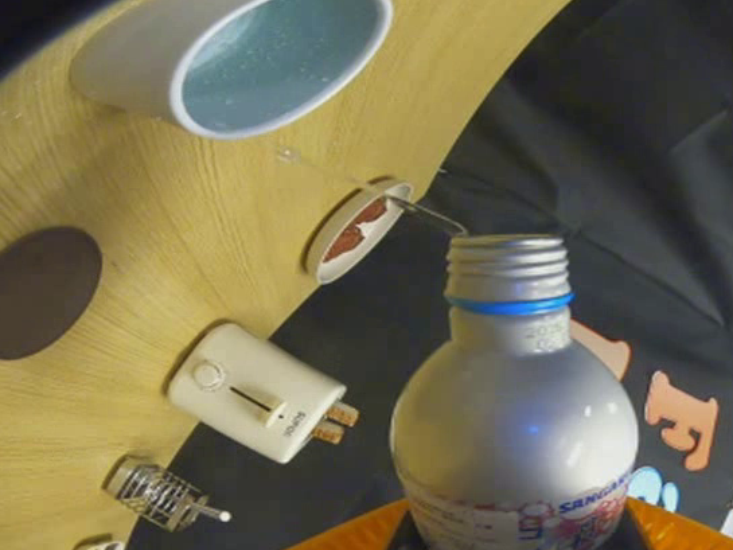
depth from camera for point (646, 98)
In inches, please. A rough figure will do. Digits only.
24
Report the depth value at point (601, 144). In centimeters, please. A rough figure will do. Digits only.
73
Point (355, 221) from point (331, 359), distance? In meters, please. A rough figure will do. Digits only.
0.32
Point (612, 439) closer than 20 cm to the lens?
yep
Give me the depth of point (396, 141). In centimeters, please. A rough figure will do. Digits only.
53
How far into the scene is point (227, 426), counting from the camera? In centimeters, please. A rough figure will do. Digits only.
44
